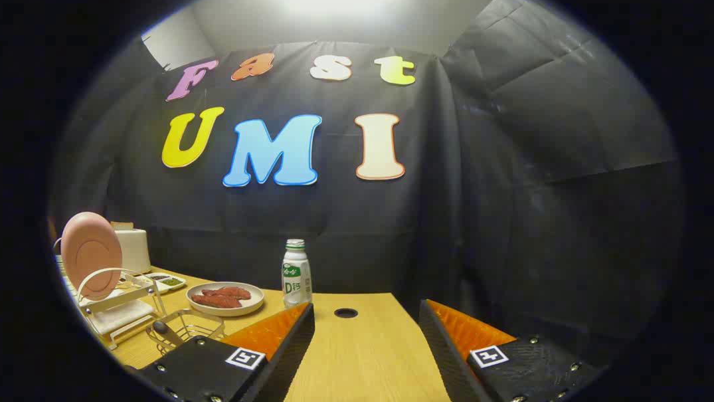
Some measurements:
Input: Which lies at a shorter distance from the camera: the surface at (354, 284) or the green cap @ (296, 244)?
Output: green cap @ (296, 244)
Input: What's the depth of the surface at (333, 298) in this frame (centimetres)? Leave out the unit.
Output: 46.2
Input: is the surface at (323, 337) nearer to camera compared to the surface at (339, 230)
(yes/no)
Output: yes
Input: Compare the depth of the surface at (242, 266) and the surface at (303, 368); which is closer to the camera?
Output: surface at (303, 368)
Input: So how far away from us is the surface at (304, 204) in this picture (centimetres)? Leave out the unit.
Output: 66.9
